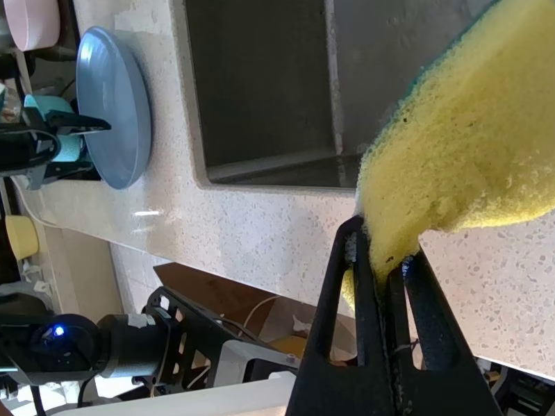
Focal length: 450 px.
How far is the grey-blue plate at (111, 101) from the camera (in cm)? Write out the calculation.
True size ≈ 19.2 cm
Opposite edges: (96, 27), (130, 185)
Size in pixels = √((130 - 96)² + (185 - 27)²) = 162 px
Distance from the camera = focal length · true size / size in pixels = 450 · 19.2 / 162 = 53.3 cm
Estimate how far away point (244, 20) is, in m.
0.525
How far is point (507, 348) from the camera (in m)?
0.269
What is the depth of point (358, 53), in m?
0.572
